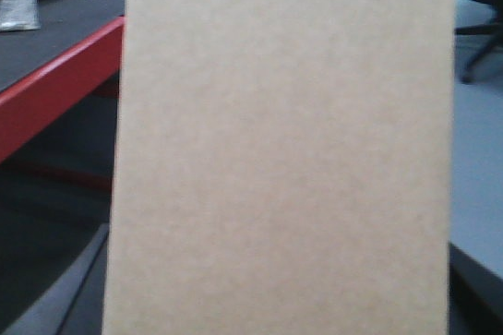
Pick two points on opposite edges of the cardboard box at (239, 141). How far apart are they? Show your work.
Physical size ≈ 5.4 cm
Opposite edges: (116, 139), (450, 146)
Size in the image = √((450 - 116)² + (146 - 139)²) = 334 px
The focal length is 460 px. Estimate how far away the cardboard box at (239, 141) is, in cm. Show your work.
Distance = focal length · physical size / size in the image = 460 · 5.4 / 334 = 7.4 cm
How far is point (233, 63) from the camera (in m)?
0.07
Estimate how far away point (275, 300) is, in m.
0.07
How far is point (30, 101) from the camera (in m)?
0.84
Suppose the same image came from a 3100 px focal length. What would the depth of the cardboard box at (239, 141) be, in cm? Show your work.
Distance = focal length · physical size / size in the image = 3100 · 5.4 / 334 = 50.1 cm
